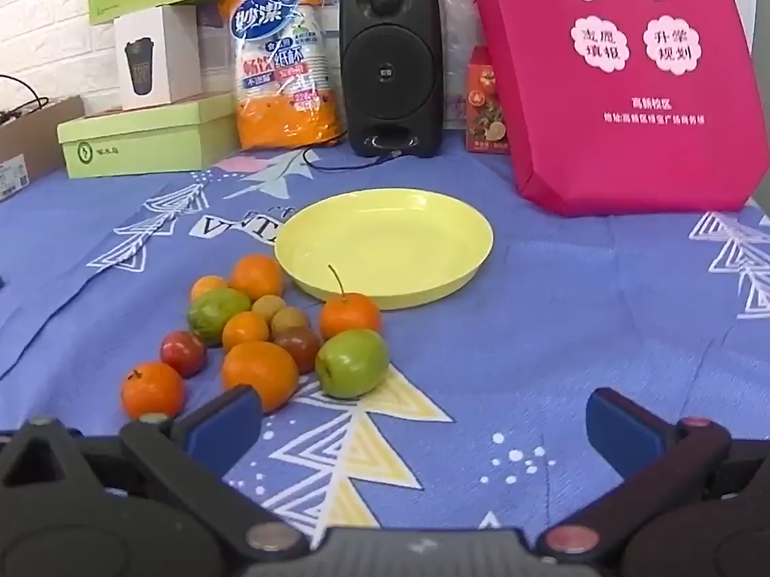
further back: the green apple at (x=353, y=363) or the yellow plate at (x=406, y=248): yellow plate
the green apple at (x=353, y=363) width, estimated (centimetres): 4.4
